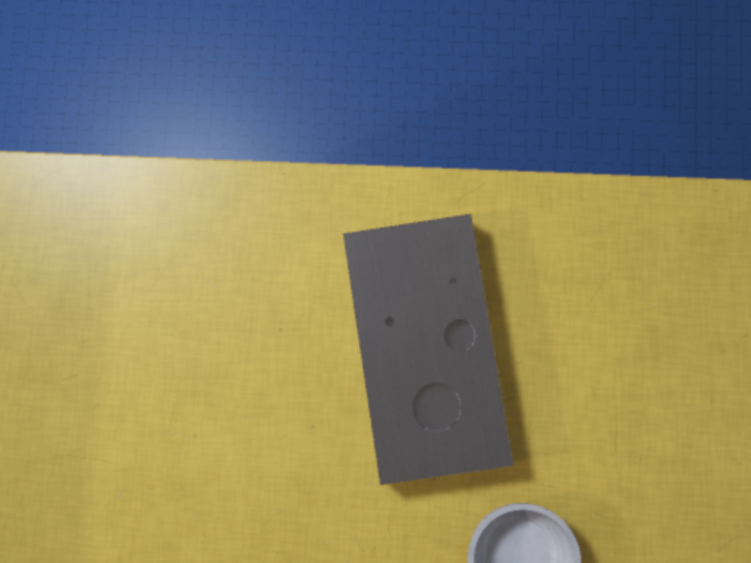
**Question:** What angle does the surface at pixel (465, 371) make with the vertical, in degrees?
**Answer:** 90 deg

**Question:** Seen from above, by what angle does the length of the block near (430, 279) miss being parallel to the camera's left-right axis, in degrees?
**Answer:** 81 deg

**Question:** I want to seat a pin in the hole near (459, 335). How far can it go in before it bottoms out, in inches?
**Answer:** 0.3 in

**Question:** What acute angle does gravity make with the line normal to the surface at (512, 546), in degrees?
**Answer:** 0 deg

